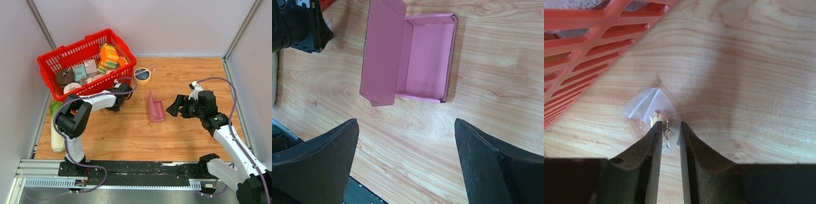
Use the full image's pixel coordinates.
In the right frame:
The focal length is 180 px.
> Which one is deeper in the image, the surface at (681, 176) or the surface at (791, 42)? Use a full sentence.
Looking at the surface at (791, 42) and the surface at (681, 176), the one further back is the surface at (681, 176).
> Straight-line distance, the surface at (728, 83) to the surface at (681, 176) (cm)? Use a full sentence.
In the real scene, the surface at (728, 83) and the surface at (681, 176) are separated by 10.2 centimeters, point to point.
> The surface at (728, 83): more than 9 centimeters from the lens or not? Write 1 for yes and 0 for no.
1
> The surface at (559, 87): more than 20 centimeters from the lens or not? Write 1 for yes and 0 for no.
0
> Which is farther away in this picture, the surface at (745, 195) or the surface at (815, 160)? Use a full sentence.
Of the surface at (745, 195) and the surface at (815, 160), the one sitting further away is the surface at (815, 160).
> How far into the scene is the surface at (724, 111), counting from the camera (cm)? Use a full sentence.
The distance from the camera to the surface at (724, 111) is 13.5 centimeters.
